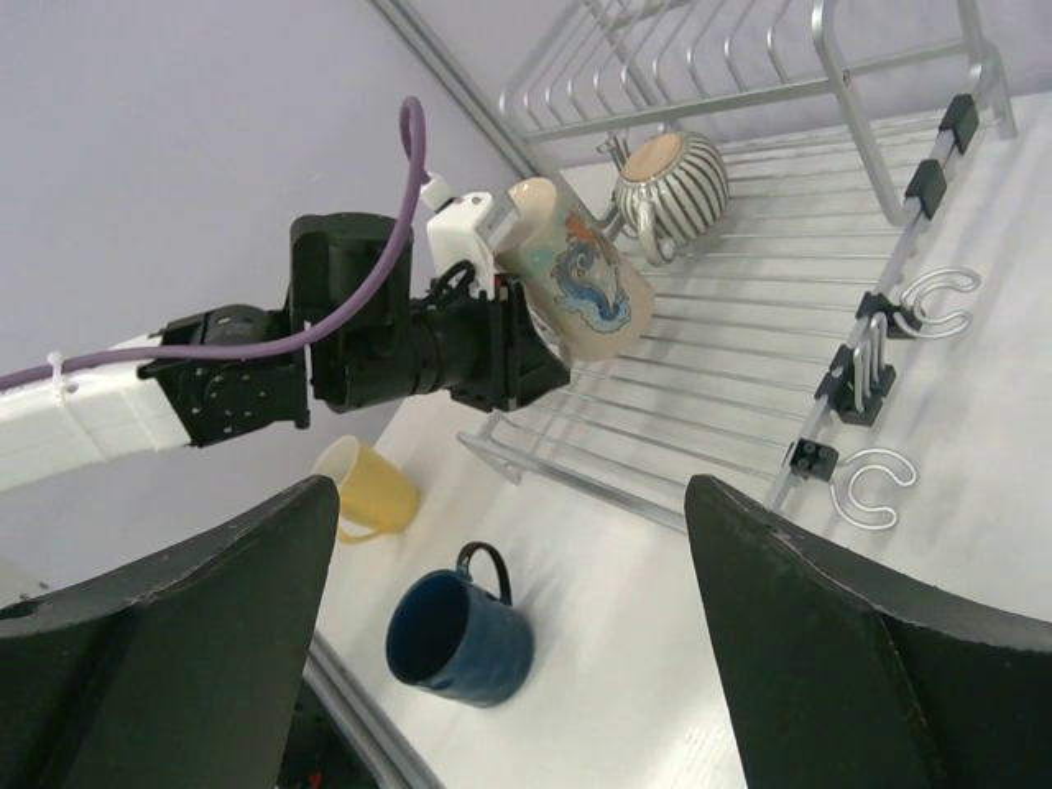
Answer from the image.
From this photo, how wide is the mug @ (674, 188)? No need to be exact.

Best guess: 99 mm.

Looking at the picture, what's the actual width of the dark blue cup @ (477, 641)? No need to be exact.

About 105 mm.

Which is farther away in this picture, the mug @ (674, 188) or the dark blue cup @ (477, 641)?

I think the mug.

